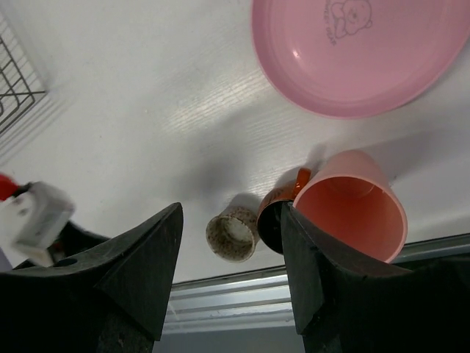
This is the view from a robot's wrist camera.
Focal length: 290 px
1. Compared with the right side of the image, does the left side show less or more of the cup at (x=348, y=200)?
Less.
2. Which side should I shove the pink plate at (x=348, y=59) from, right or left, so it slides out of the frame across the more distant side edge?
Right.
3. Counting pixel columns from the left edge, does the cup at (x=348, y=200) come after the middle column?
Yes.
